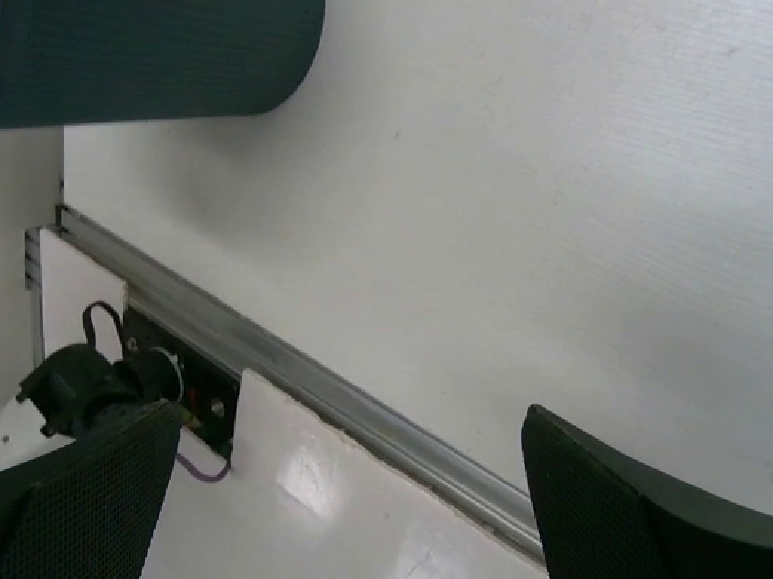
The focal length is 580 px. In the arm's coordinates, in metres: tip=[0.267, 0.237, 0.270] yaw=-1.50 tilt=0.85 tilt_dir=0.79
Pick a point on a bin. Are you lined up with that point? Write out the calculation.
Bin: at (48, 52)
Where the gripper would land if lowered straight down: (620, 281)
Error right in the picture ≈ -0.216 m
Error up in the picture ≈ 0.115 m
Picture right, in the arm's axes = (cos(yaw), sin(yaw)) = (cos(-1.50), sin(-1.50)) = (0.071, -0.997)
Picture up, in the arm's axes = (-sin(yaw), cos(yaw)) = (0.997, 0.071)
Move = error right × picture right + error up × picture up = -0.216 × (0.071, -0.997) + 0.115 × (0.997, 0.071) = (0.099, 0.224) m
Target = tip + move = (0.267, 0.237) + (0.099, 0.224) = (0.366, 0.461) m
Distance to move = √(0.099² + 0.224²) = 0.245 m
Lined up (within 0.02 m)? 0.245 ≥ 0.02, so no
